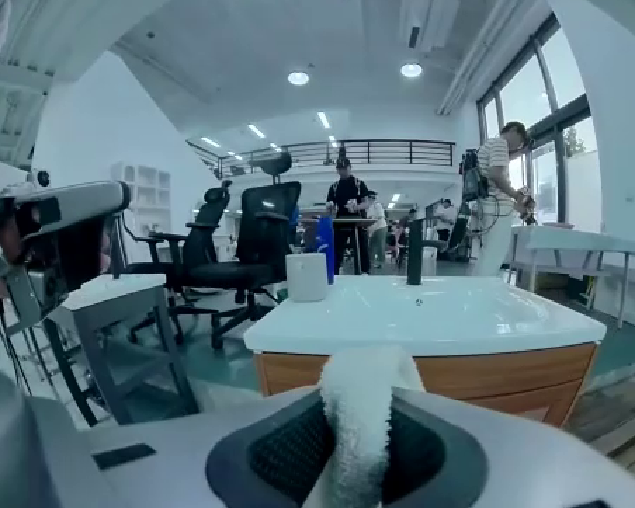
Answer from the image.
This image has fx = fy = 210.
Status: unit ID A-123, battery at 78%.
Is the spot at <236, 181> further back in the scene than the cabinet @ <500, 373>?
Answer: Yes.
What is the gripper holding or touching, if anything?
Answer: A fluffy white cloth
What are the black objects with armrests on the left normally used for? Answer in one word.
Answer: Sitting
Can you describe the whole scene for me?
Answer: This is a bright, open indoor space with white walls, tall windows on the right and a railed upper level at the back. A white sink basin on a wooden base stands in front, with black office chairs and a grey stool to the left. Several people are standing or working in the background.
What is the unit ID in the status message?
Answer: The unit ID is A-123.
